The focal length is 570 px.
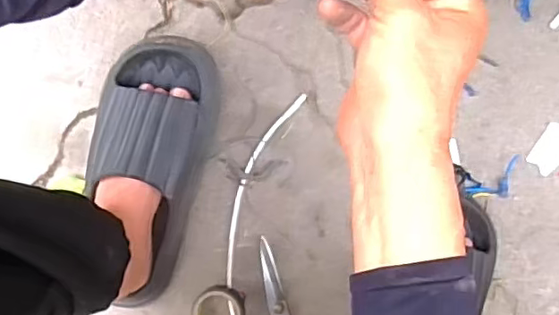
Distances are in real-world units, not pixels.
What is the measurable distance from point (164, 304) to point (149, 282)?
50 millimetres

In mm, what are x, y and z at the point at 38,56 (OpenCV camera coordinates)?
(-281, -117, 665)

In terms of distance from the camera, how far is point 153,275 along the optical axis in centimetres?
61.7

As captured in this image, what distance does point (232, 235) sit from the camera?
652mm

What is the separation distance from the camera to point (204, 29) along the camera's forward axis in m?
0.663

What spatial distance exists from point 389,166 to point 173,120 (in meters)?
0.324

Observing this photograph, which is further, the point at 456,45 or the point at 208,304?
the point at 208,304

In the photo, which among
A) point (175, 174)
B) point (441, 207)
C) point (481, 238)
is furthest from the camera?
point (481, 238)

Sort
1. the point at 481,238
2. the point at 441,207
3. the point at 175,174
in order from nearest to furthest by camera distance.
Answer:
the point at 441,207
the point at 175,174
the point at 481,238

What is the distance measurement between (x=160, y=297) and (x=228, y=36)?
312 millimetres

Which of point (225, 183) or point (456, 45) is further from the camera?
point (225, 183)

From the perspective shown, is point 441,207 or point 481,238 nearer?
point 441,207

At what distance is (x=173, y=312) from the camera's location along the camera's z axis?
0.652 m

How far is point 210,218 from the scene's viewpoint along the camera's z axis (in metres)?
0.654

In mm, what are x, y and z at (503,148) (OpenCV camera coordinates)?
(265, -11, 681)

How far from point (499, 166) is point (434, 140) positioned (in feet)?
1.410

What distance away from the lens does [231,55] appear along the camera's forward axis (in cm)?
66.5

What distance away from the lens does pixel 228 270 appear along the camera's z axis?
649 mm

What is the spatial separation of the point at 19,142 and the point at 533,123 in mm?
599

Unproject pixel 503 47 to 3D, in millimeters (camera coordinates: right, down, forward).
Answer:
(261, -127, 671)

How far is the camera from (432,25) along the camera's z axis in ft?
0.953

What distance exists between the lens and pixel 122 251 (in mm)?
503

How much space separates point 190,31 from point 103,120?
153 millimetres
